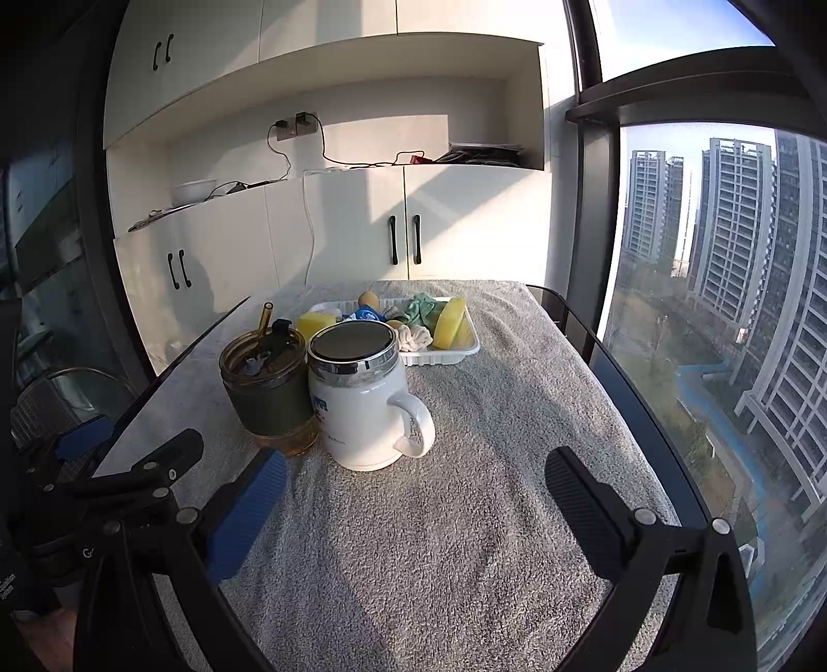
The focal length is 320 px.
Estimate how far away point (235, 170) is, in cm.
99.7
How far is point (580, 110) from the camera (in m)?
0.514
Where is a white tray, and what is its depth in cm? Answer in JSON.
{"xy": [444, 354], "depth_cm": 40.6}
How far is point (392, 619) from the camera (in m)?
0.165
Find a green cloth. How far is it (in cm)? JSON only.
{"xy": [422, 305], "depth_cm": 48.1}
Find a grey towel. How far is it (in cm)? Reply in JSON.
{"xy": [465, 542], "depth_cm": 21.8}
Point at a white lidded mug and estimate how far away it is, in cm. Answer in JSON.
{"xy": [361, 398], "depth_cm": 24.2}
